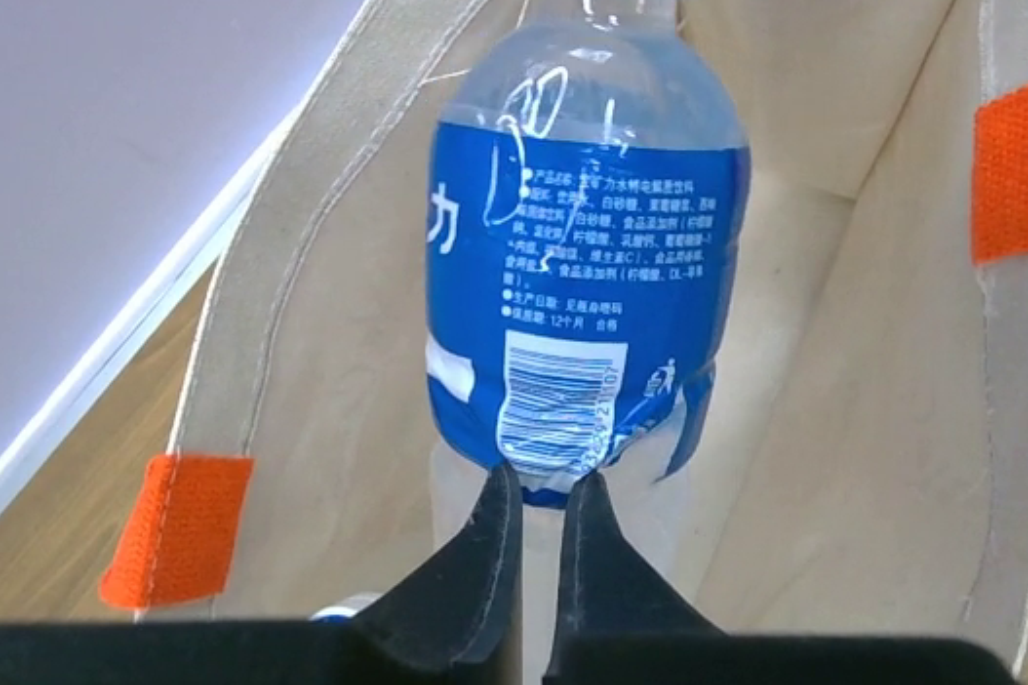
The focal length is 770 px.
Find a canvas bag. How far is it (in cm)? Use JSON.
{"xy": [917, 541], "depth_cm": 21.8}
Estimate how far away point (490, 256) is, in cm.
12.8
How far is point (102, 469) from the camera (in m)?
0.502
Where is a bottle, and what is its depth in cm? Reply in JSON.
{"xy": [592, 170], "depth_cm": 12.1}
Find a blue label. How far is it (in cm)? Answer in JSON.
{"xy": [584, 258], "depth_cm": 12.5}
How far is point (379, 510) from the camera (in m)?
0.292
